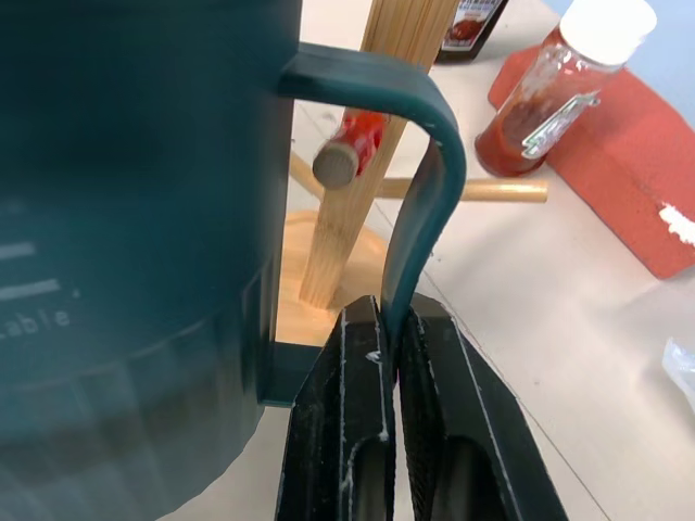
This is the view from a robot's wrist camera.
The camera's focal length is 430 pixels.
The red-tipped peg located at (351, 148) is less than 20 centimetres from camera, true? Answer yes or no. Yes.
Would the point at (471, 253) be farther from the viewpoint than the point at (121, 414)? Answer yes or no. Yes.
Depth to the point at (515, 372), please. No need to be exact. 29 centimetres.
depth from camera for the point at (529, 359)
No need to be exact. 29 centimetres.
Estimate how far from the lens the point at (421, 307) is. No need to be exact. 8 centimetres.
